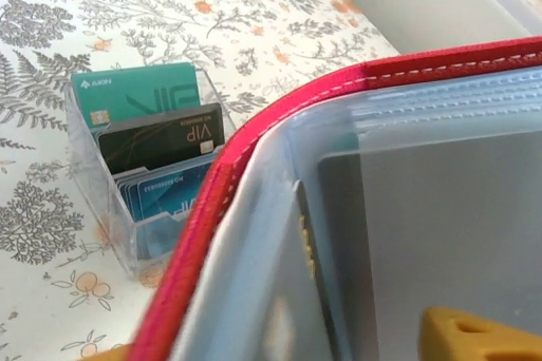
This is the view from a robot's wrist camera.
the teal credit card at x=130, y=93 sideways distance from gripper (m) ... left by 0.14
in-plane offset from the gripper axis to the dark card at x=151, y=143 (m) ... left by 0.12, then down by 0.03
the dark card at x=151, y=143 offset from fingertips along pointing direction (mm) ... 188
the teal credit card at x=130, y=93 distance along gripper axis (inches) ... 8
